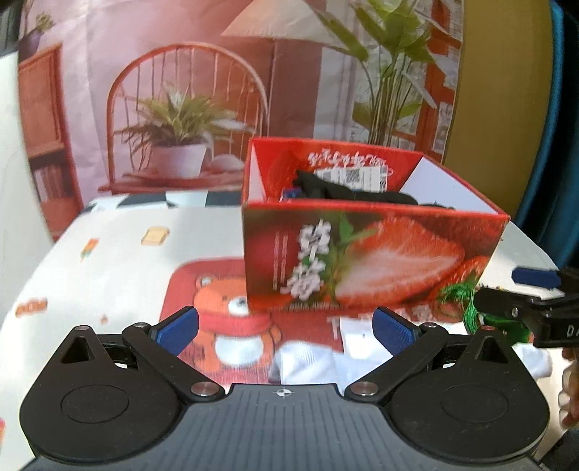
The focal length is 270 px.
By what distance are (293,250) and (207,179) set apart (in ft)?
1.540

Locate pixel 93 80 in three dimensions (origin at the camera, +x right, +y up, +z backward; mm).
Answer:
(-452, 381, -424)

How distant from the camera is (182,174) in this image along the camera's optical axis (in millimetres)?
610

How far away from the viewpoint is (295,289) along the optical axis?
0.849 ft

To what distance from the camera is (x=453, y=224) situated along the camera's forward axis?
9.06 inches

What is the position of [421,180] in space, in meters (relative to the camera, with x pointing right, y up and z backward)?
(0.225, 0.100, -0.394)

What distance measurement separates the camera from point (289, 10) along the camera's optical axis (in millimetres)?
411

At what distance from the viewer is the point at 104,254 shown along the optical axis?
0.328 meters

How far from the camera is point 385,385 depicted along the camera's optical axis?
0.190 feet

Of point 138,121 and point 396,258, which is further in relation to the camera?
point 138,121

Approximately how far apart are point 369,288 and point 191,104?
52.6 cm

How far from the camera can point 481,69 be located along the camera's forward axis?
1.542ft

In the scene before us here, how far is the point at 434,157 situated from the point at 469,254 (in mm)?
492

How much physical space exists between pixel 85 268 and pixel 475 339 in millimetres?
414

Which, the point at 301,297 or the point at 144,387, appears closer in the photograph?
the point at 144,387

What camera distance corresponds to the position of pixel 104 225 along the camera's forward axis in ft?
1.283

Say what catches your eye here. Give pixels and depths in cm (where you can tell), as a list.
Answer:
- red strawberry-print cardboard box [366, 254]: 24.1 cm
- blue curtain [557, 127]
- printed backdrop [188, 91]: 49.8 cm
- green tuft [470, 308]

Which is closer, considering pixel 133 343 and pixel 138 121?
pixel 133 343
